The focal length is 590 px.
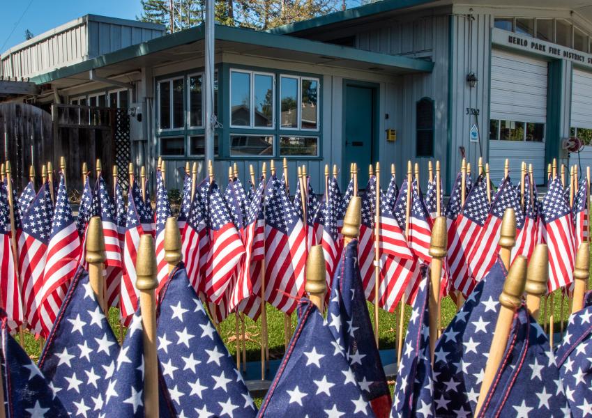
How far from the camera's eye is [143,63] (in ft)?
42.6

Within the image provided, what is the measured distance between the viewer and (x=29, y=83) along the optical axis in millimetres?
15758

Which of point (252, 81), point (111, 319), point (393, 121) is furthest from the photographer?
point (393, 121)

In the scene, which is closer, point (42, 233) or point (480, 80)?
point (42, 233)

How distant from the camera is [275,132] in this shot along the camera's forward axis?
12789 mm

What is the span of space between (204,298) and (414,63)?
36.8 ft

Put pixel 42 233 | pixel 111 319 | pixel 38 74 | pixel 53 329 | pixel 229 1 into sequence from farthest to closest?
pixel 229 1
pixel 38 74
pixel 111 319
pixel 42 233
pixel 53 329

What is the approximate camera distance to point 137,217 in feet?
11.9

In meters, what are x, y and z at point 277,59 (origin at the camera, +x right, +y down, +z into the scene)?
(-0.39, -3.18, 12.50)

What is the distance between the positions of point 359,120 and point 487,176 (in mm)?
10449

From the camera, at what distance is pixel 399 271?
12.5 ft

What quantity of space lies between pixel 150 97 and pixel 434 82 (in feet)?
22.1

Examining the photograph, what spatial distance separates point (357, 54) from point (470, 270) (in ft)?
29.4

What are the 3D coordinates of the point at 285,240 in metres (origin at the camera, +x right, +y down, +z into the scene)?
(-0.07, 0.19, 3.68)

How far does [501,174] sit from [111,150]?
403 inches

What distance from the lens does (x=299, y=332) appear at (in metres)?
1.65

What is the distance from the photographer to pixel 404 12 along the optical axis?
551 inches

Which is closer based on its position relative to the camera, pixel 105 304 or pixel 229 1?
pixel 105 304

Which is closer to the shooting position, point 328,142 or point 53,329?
point 53,329

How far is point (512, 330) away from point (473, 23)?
13.9 meters

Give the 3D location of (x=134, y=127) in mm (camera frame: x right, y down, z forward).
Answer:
(-3957, -2004, 14375)

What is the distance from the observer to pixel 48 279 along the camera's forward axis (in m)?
3.24

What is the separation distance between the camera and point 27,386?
155 cm
